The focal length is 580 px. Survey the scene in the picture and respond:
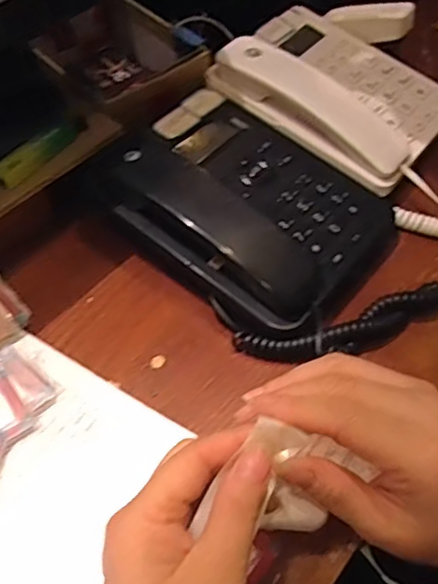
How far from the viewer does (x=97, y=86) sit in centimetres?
59.7

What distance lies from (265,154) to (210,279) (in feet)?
0.46

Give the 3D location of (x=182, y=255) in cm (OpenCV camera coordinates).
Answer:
(-2.6, -2.6, 42.2)

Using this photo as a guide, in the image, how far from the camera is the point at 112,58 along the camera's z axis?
2.041ft

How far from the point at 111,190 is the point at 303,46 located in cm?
27.7

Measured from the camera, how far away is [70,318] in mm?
433

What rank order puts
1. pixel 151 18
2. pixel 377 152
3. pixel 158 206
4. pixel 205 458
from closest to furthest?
1. pixel 205 458
2. pixel 158 206
3. pixel 377 152
4. pixel 151 18

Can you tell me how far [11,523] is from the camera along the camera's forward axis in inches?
13.45

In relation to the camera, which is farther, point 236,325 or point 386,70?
point 386,70

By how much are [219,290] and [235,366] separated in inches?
2.15

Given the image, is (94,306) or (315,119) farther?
(315,119)

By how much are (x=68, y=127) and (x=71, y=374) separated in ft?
0.62

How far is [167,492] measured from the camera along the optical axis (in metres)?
0.23

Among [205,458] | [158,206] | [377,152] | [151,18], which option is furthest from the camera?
[151,18]

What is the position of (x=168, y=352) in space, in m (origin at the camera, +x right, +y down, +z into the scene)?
(-0.035, 0.043, 0.414)

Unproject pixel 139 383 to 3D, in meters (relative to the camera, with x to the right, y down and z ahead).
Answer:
(-0.054, 0.063, 0.399)

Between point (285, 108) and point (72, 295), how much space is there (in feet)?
0.78

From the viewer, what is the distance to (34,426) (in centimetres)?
37.5

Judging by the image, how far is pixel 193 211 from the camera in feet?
1.32

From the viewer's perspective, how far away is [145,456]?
0.36 meters

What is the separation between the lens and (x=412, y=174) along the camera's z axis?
0.48 meters

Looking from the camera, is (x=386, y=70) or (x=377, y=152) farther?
(x=386, y=70)

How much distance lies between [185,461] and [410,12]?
1.639 ft
